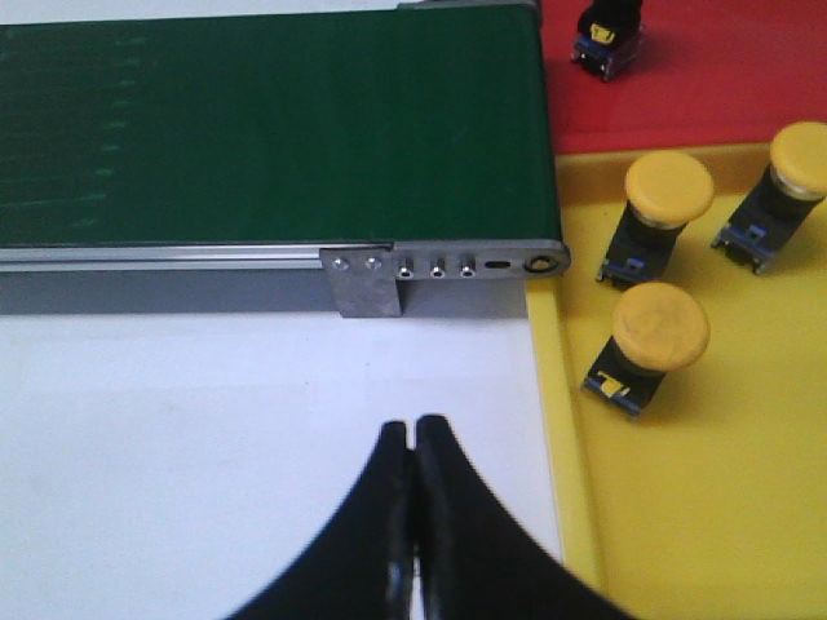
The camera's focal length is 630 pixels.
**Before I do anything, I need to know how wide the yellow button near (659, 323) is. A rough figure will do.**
4 centimeters.

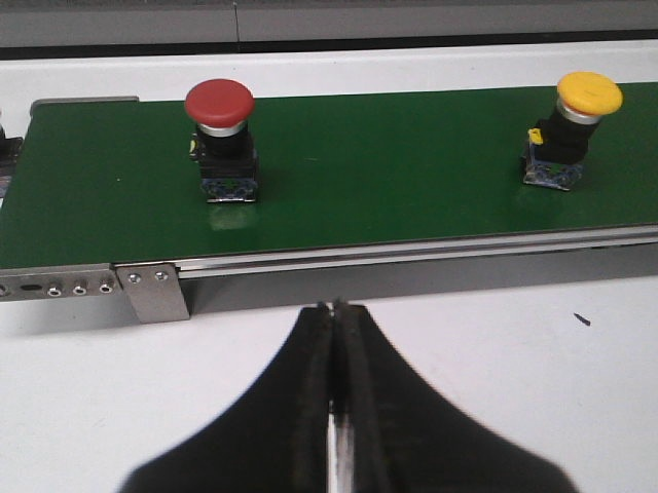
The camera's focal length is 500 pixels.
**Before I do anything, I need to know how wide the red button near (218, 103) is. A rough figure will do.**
4 centimeters.

